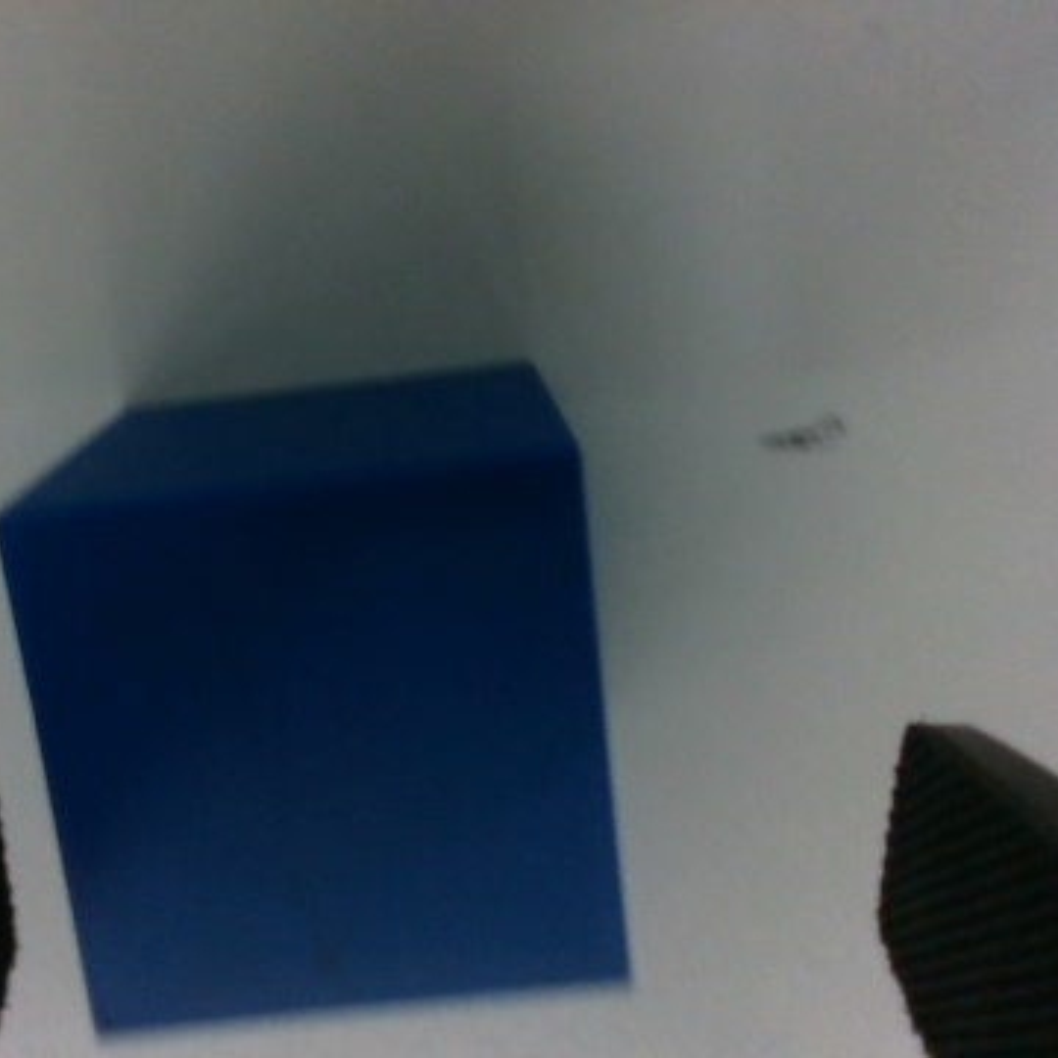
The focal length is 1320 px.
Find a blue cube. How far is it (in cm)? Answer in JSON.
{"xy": [315, 706], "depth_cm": 12.3}
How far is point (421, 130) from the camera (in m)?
0.152
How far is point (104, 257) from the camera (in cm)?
15.4
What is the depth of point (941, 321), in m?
0.157
